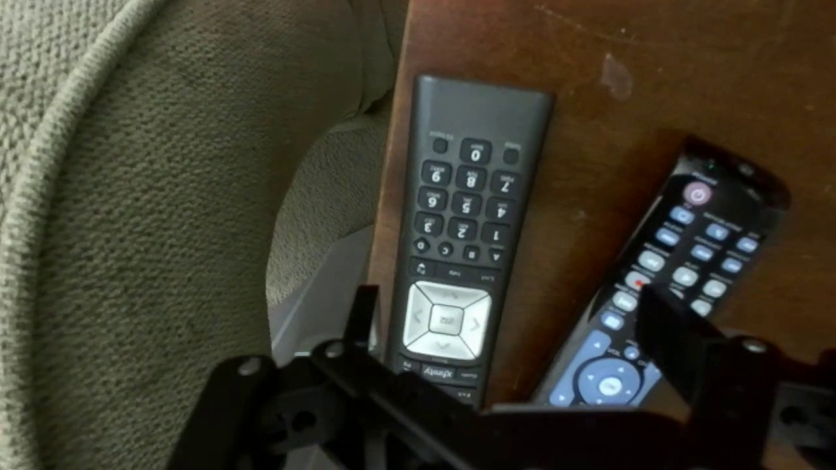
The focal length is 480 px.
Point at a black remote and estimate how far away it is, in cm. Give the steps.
Pixel: (477, 126)
Edges: (401, 224), (515, 250)
Size in pixels = sqrt((515 - 401)^2 + (250 - 224)^2) = 117 px
Real size ≈ 4.5 cm
Distance from the camera = focal length * real size / size in pixels = 480 * 4.5 / 117 = 18.5 cm
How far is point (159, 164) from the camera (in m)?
0.168
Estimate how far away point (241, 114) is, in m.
0.219
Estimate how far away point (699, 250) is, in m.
0.178
